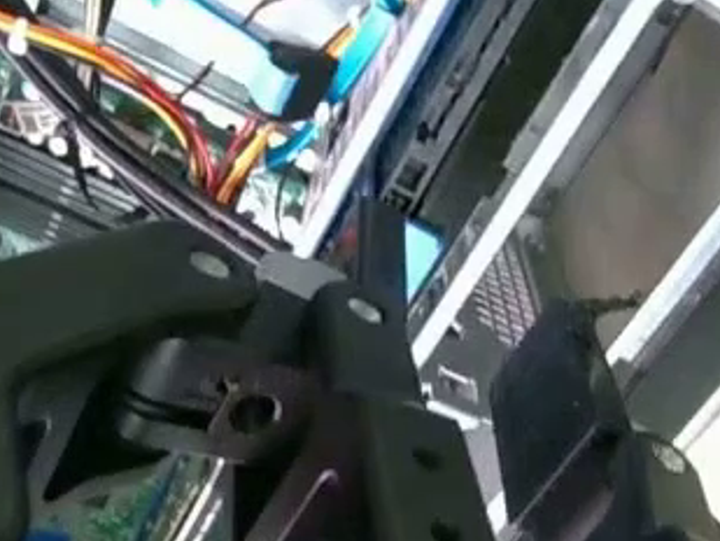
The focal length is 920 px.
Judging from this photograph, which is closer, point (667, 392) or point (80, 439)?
point (80, 439)

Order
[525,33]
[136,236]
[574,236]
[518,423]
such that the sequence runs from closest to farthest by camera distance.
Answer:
[136,236] < [518,423] < [525,33] < [574,236]

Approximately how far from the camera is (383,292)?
0.123 m

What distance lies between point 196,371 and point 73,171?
273mm

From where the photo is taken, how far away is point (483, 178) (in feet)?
0.724

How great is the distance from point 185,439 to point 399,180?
0.421 ft

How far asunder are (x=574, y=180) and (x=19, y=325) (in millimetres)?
313

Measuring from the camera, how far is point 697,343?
216 mm

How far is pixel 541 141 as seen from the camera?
21.6cm

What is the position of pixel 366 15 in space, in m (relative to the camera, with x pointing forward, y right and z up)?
(0.276, 0.002, 0.074)

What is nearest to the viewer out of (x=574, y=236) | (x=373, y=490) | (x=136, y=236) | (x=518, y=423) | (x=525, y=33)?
(x=373, y=490)

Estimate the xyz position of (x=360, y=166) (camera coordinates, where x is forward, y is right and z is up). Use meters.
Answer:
(0.227, 0.000, 0.025)

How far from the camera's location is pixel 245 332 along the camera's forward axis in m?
0.109

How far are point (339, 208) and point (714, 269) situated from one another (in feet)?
0.297

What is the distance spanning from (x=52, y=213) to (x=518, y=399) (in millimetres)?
272

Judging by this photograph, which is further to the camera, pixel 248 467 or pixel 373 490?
pixel 248 467

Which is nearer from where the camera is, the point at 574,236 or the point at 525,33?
the point at 525,33

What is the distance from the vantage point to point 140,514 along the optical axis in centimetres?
44.5

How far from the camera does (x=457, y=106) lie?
8.43 inches

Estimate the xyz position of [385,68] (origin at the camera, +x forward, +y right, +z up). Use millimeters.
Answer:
(231, 6, 49)

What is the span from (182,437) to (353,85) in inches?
7.84

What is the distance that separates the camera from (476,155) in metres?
0.218

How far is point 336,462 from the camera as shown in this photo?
0.092m
